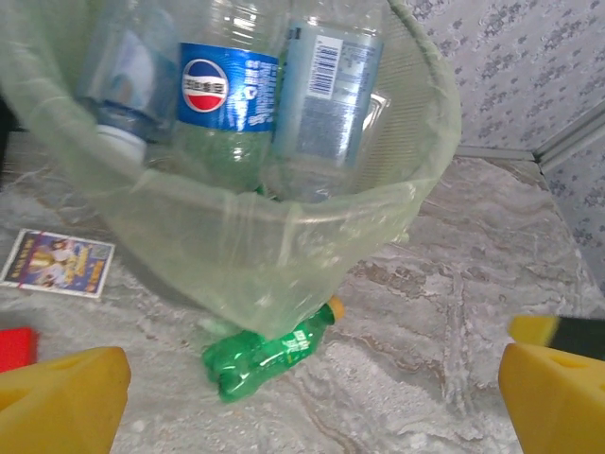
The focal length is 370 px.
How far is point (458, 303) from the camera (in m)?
0.536
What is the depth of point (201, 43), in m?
0.202
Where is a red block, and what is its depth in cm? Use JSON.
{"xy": [17, 342], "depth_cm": 32.0}
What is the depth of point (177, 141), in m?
0.214
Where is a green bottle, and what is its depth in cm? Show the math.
Location: (244, 359)
Edge pixels: (209, 378), (323, 331)
Size in pixels = sqrt((323 - 209)^2 + (378 - 331)^2) = 123 px
Actual size: about 12.5 cm
Depth = focal length * actual size / size in pixels = 370 * 12.5 / 123 = 37.6 cm
